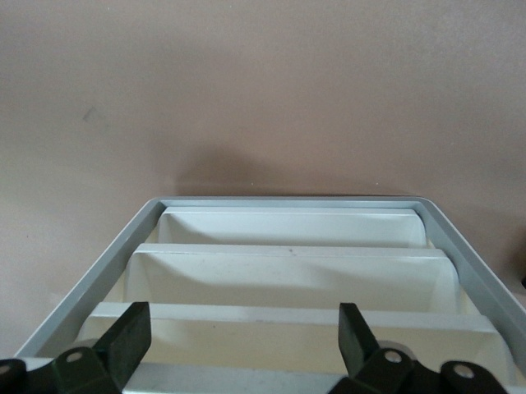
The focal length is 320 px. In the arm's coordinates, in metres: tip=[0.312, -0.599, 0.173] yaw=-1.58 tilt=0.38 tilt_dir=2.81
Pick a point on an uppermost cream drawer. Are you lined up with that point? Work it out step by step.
Uppermost cream drawer: at (246, 379)
Spot straight below the gripper: (245, 320)
Error right in the picture ≈ 0.006 m
Error up in the picture ≈ -0.003 m
Picture right, in the arm's axes = (cos(yaw), sin(yaw)) = (cos(-1.58), sin(-1.58)) = (-0.009, -1.000)
Picture up, in the arm's axes = (-sin(yaw), cos(yaw)) = (1.000, -0.009)
Move = error right × picture right + error up × picture up = 0.006 × (-0.009, -1.000) + (-0.003) × (1.000, -0.009) = (-0.003, -0.006) m
Target = tip + move = (0.312, -0.599) + (-0.003, -0.006) = (0.309, -0.605) m
Distance to move = √((-0.003)² + (-0.006)²) = 0.007 m
Lined up (within 0.02 m)? 0.007 < 0.02, so yes
